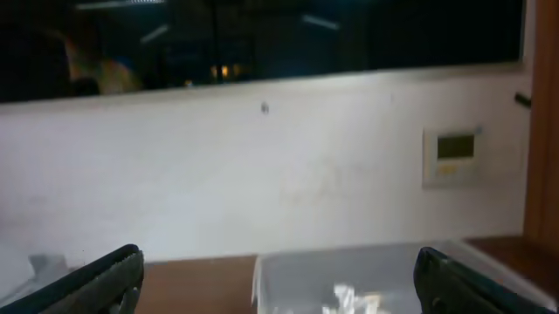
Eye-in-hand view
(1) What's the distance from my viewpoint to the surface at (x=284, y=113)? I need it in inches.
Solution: 24.3 in
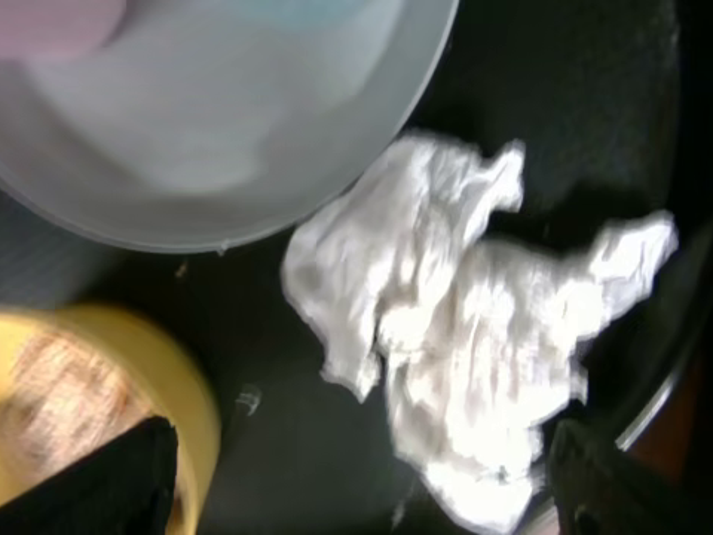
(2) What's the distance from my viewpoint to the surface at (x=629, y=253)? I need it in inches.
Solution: 5.8 in
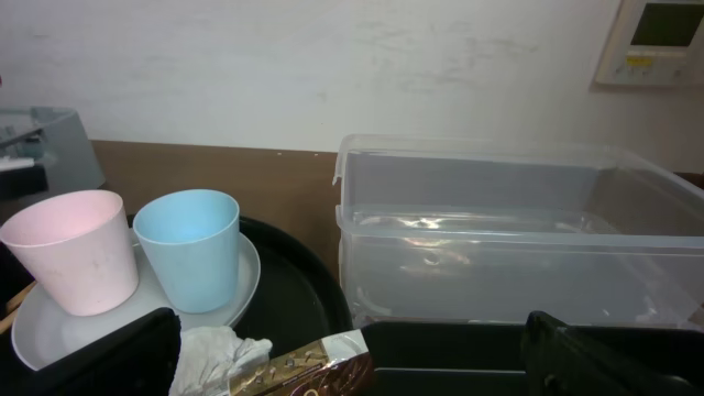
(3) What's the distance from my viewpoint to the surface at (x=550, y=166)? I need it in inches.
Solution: 16.4 in
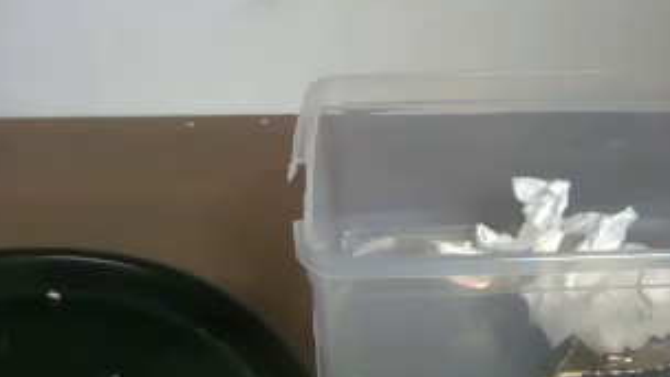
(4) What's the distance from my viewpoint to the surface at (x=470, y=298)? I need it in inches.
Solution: 9.9 in
